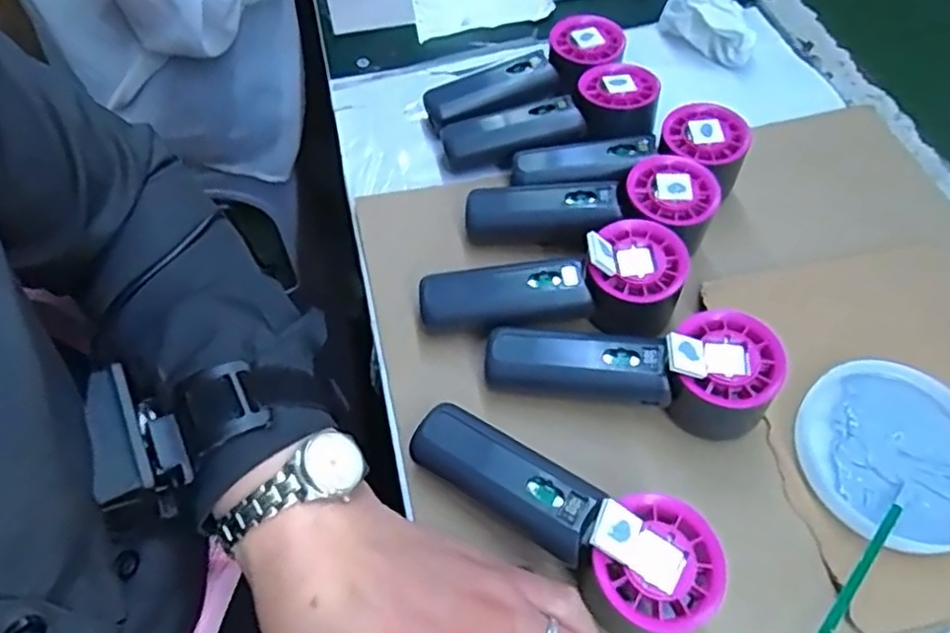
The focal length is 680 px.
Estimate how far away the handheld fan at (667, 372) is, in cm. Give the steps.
Edges: (485, 374), (787, 374)
Physical size ≈ 17.0 cm
Size in the image = 787 - 485 = 302 px
Distance from the camera = focal length × physical size / size in the image = 680 × 17.0 / 302 = 38.3 cm
